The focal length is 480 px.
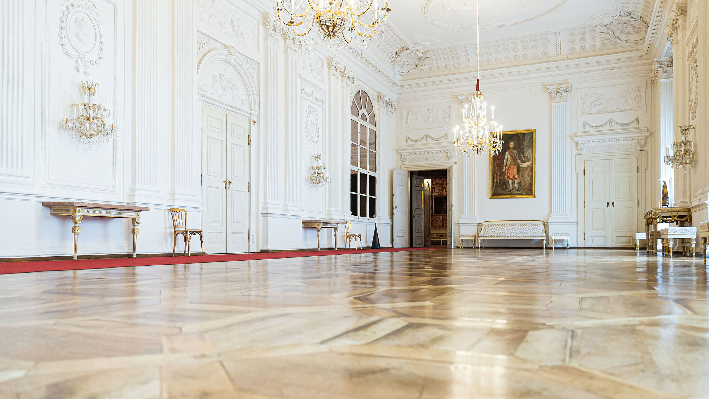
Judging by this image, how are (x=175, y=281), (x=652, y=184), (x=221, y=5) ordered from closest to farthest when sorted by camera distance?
(x=175, y=281) → (x=221, y=5) → (x=652, y=184)

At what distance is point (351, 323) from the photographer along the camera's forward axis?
130 centimetres

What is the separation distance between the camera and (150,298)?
6.10 feet

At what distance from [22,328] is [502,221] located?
12.6 metres

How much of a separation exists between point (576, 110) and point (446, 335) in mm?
12981

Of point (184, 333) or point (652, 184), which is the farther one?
point (652, 184)

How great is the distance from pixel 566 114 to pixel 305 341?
13.1m

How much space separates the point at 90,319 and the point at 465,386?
3.65 ft

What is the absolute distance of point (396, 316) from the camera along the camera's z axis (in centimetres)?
140

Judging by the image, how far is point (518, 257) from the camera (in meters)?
6.77

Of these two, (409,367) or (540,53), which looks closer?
(409,367)

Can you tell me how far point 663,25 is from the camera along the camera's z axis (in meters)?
9.96

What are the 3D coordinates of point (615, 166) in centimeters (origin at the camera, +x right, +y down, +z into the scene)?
(662, -85, 1219)

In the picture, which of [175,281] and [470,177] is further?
[470,177]

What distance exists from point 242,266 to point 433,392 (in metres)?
3.57

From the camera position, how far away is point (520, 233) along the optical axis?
12.6 metres

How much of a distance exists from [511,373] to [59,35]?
6.24 meters

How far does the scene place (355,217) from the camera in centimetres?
1170

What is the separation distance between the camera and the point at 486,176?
13203 millimetres

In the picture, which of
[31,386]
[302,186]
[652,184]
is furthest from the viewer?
[652,184]

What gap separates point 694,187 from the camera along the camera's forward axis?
24.7 feet

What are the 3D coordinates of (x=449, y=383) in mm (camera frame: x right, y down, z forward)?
(150, 290, 759)

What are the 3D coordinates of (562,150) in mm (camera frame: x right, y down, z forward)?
(5422, -1282, 12531)
